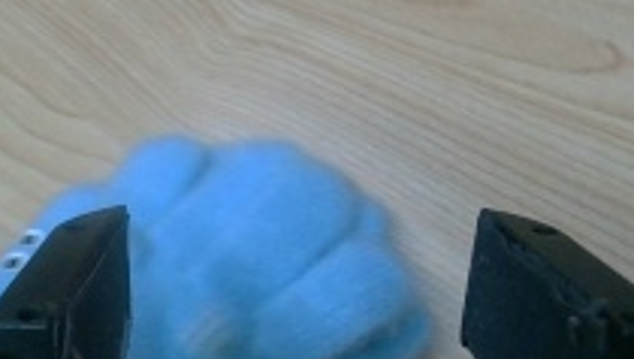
Q: How far from the camera would you say pixel x=92, y=200 is?
A: 15.2 centimetres
B: 25.8 centimetres
A: A: 15.2 centimetres
Q: How far from the camera would you say pixel x=324, y=327 is?
A: 23.4 centimetres
B: 10.9 centimetres
A: B: 10.9 centimetres
Q: How far from the camera would you say pixel x=182, y=170 is?
A: 24.3 centimetres
B: 14.7 centimetres
C: 8.9 centimetres
A: B: 14.7 centimetres
Q: How far from the camera would you say pixel x=517, y=67 is?
A: 17.4 centimetres
B: 2.0 centimetres
C: 8.4 centimetres
D: 4.1 centimetres
A: A: 17.4 centimetres
